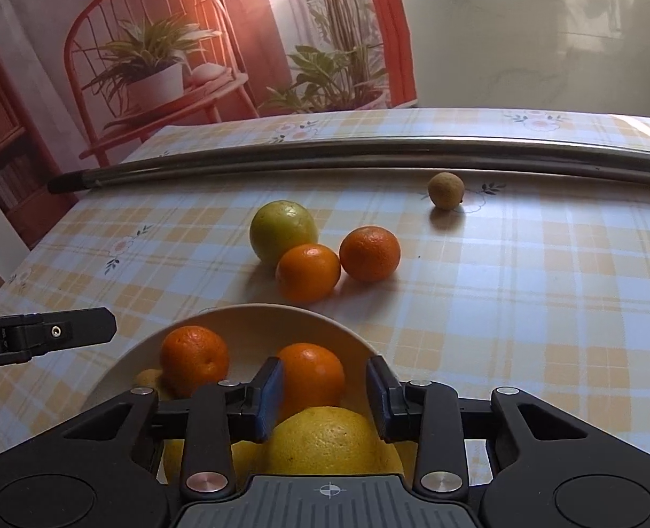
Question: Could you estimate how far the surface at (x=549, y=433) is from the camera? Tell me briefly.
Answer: Measured from the camera, the surface at (x=549, y=433) is 72 millimetres away.

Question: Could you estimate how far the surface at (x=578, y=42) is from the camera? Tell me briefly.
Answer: Measured from the camera, the surface at (x=578, y=42) is 967 millimetres away.

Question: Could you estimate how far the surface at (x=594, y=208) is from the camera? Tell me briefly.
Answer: Measured from the camera, the surface at (x=594, y=208) is 247 millimetres away.

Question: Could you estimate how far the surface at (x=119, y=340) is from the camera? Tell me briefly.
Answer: Measured from the camera, the surface at (x=119, y=340) is 269 millimetres away.

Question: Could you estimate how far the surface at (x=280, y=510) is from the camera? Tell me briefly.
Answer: Measured from the camera, the surface at (x=280, y=510) is 51 millimetres away.

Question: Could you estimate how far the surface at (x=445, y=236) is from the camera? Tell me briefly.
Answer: Measured from the camera, the surface at (x=445, y=236) is 266 millimetres away.

